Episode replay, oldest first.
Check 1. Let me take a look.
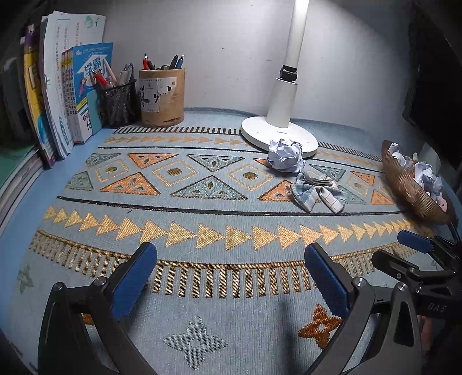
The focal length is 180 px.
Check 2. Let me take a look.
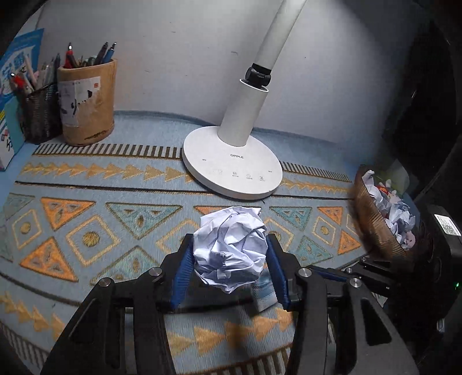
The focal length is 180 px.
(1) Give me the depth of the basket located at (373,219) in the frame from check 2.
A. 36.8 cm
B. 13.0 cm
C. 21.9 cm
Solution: C
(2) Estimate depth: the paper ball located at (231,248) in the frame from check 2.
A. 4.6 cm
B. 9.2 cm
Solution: B
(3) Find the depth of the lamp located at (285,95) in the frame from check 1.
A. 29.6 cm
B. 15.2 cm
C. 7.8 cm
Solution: A
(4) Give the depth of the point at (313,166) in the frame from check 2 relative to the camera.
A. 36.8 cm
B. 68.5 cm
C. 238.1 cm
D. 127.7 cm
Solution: A
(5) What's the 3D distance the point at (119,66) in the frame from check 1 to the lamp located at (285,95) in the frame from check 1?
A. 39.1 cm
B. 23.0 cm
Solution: A
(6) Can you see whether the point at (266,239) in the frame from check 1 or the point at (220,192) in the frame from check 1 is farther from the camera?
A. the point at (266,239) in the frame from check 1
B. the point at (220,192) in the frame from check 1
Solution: B
